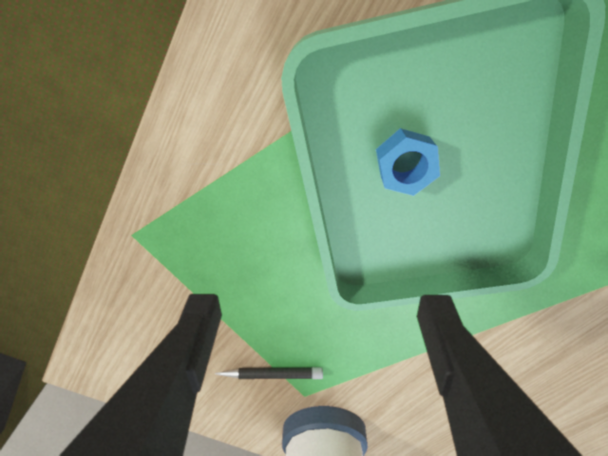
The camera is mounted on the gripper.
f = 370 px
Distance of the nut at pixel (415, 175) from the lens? 22.2 centimeters.
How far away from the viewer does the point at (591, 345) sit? 31.6 centimeters.
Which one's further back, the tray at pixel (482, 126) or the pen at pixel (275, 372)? The pen.
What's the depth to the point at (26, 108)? 115.9 centimeters.
